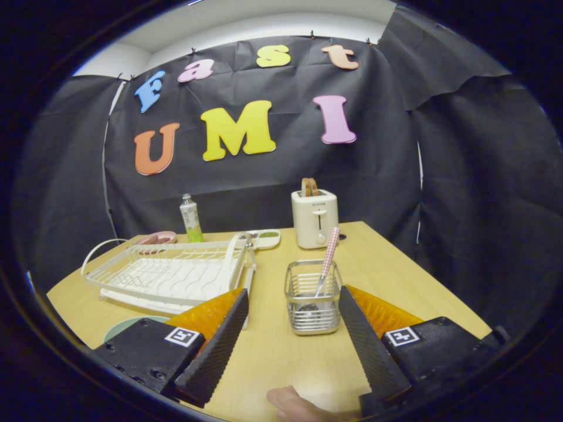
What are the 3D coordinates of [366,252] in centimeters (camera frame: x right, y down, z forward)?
(22.4, 12.5, 45.4)

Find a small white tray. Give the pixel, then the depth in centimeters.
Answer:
(267, 237), 62.6 centimeters

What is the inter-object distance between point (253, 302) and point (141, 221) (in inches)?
35.87

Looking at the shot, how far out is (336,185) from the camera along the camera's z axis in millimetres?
791

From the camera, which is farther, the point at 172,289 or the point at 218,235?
the point at 218,235

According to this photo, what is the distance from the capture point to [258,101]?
0.737 m

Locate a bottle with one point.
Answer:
(190,218)

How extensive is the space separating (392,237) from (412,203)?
0.714ft

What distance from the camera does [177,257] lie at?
51.0 centimetres

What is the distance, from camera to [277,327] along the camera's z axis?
23.2 cm

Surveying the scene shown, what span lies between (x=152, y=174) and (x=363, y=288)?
40.63 inches

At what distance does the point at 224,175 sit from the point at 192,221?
0.995ft

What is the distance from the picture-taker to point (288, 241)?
23.72 inches

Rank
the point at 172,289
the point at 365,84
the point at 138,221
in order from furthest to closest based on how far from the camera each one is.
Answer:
1. the point at 138,221
2. the point at 365,84
3. the point at 172,289

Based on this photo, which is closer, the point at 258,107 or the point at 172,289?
the point at 172,289

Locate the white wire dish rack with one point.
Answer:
(174, 272)

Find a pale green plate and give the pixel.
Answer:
(117, 327)

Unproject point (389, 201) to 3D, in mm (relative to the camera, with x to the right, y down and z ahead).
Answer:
(502, -55, 779)

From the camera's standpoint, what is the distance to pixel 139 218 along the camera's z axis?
828mm

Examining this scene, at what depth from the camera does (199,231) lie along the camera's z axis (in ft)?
2.058

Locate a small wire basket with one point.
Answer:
(309, 298)

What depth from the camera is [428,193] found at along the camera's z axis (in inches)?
26.81

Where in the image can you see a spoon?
(326, 258)
